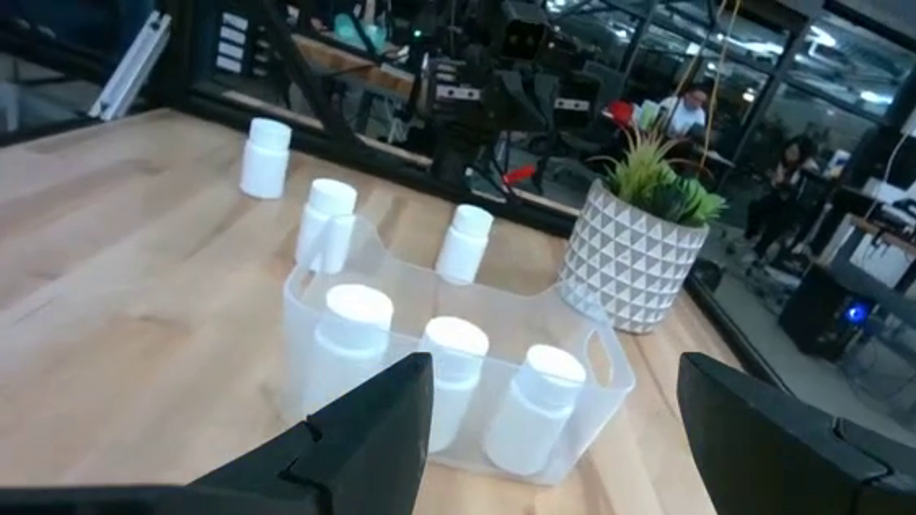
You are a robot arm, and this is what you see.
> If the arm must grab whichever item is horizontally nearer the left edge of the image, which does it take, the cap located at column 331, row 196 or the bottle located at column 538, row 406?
the cap
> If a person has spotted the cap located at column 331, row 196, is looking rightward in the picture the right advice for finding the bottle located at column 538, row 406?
yes
